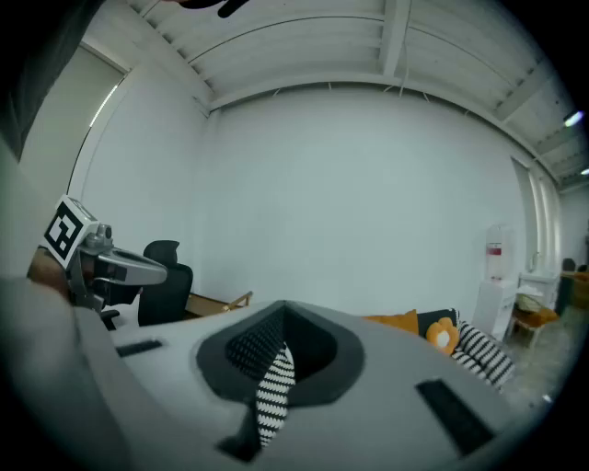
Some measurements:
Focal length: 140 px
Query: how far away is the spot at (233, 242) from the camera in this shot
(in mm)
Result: Approx. 1142 millimeters.
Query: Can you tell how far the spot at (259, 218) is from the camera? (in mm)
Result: Approx. 1105 millimeters.
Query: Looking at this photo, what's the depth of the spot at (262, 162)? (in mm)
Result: Approx. 1149 millimeters.
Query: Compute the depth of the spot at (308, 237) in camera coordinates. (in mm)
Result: Approx. 1006 millimeters.
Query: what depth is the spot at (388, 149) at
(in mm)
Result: Approx. 915 millimeters.
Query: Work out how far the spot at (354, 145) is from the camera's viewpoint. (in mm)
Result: Approx. 983 millimeters.
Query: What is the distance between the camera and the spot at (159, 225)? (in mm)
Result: Approx. 947 millimeters.
